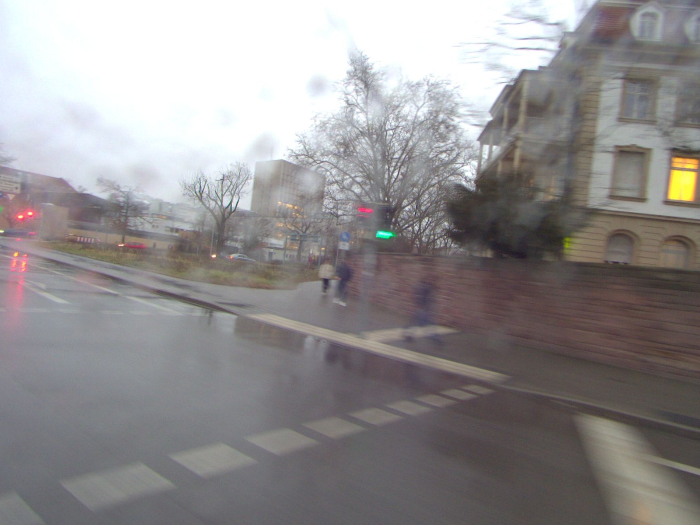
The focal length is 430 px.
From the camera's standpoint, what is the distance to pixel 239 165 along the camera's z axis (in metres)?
47.4

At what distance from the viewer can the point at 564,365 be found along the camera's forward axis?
964 centimetres

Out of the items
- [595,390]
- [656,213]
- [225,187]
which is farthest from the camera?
[225,187]

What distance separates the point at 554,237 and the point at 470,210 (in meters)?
2.19

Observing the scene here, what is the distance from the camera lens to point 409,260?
16786mm

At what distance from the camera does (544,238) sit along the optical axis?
442 inches

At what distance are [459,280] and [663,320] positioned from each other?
18.8 ft

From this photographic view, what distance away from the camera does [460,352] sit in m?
9.87

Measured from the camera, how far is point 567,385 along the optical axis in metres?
7.66

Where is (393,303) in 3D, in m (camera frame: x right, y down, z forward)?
(1.75, 1.62, 17.44)

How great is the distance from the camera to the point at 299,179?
3718 centimetres

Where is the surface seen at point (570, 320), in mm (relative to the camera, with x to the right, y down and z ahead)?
(5710, 1440, 11116)

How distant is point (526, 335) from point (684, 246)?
63.5ft

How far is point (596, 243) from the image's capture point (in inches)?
975

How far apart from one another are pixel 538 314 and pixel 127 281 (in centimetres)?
1464

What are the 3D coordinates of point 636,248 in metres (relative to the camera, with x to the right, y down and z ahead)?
(16.47, -0.76, 24.79)

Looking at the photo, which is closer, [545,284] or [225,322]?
[225,322]

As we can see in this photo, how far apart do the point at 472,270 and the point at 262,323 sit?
6.78m

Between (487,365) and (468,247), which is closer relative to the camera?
(487,365)

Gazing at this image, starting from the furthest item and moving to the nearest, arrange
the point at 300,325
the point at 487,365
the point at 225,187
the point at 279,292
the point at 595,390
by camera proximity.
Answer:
1. the point at 225,187
2. the point at 279,292
3. the point at 300,325
4. the point at 487,365
5. the point at 595,390

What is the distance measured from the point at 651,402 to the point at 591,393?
967mm

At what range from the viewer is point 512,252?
12.7 metres
